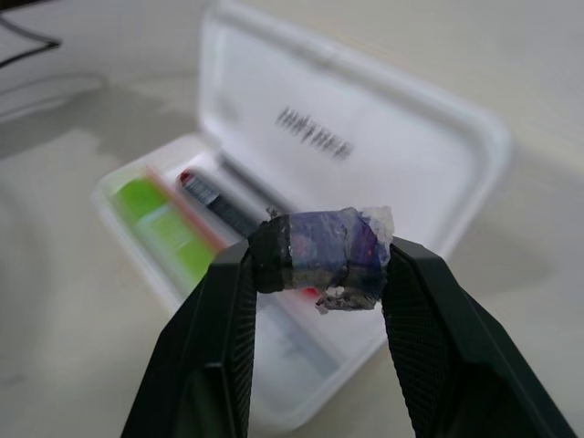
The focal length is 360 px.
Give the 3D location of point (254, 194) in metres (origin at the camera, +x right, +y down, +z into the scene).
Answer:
(-0.022, -0.015, 0.236)

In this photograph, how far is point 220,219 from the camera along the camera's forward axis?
0.706ft

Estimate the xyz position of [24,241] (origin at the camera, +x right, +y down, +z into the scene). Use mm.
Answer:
(-169, 15, 227)

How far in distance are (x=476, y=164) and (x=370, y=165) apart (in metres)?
0.05

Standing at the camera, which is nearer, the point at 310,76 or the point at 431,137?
the point at 431,137

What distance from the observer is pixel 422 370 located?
6.9 centimetres

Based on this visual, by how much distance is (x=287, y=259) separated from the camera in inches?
3.34

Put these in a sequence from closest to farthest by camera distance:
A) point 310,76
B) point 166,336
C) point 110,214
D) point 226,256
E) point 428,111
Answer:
point 166,336, point 226,256, point 428,111, point 310,76, point 110,214

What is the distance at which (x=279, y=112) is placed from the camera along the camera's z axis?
0.21 m

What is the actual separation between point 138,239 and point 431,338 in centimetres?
18.4

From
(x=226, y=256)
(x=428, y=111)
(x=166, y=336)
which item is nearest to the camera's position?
(x=166, y=336)

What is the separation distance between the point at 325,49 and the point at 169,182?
5.37 inches

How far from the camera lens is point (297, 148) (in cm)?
20.7

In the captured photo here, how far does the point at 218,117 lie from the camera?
250 mm

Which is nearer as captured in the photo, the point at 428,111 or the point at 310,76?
the point at 428,111

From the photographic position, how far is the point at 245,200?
234 millimetres

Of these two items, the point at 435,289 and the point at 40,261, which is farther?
the point at 40,261

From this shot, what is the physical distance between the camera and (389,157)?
0.17 metres

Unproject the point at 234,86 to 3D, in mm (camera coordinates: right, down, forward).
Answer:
(-35, -85, 230)

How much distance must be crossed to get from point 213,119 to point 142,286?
124 millimetres

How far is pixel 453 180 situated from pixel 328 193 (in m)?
0.07

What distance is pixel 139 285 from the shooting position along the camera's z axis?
20.5 cm

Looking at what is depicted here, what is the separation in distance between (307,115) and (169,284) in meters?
0.12
